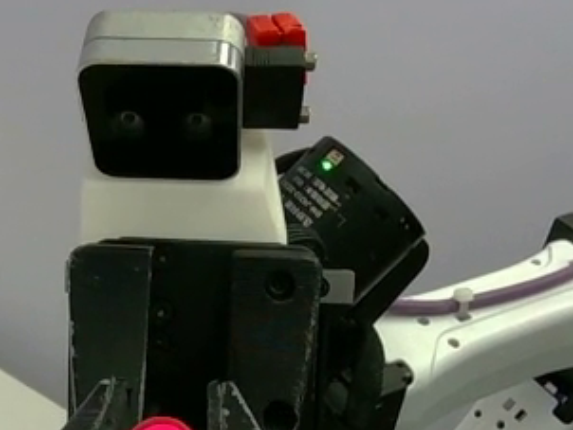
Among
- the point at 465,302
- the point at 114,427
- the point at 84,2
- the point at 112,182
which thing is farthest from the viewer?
the point at 84,2

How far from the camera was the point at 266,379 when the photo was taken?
0.584 ft

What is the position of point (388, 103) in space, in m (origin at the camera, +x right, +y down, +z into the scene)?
(0.098, -0.109, 0.752)

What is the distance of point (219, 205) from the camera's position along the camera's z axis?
211 mm

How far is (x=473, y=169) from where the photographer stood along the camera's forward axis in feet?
2.509

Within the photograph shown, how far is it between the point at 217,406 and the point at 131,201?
3.98 inches

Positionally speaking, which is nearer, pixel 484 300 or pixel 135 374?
pixel 135 374

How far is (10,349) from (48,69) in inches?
12.38

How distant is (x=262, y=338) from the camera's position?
0.182 metres

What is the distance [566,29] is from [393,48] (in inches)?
6.37

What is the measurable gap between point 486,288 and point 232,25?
0.263m

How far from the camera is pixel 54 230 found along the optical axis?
78.3 cm

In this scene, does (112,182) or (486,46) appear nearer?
(112,182)

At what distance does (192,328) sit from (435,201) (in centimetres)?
60.3

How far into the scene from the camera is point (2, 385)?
73.2cm

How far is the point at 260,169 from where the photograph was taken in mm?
213

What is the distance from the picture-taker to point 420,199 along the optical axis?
76.9 centimetres

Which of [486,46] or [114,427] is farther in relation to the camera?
[486,46]

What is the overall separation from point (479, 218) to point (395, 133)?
12.3cm

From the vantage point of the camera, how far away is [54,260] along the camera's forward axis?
2.583 ft

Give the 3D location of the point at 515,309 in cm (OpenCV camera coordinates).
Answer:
(12.1, 5.1, 40.5)

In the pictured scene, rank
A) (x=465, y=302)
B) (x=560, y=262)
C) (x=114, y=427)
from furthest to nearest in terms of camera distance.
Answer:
1. (x=560, y=262)
2. (x=465, y=302)
3. (x=114, y=427)

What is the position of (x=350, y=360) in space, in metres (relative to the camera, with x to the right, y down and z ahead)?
(0.026, 0.062, 0.314)
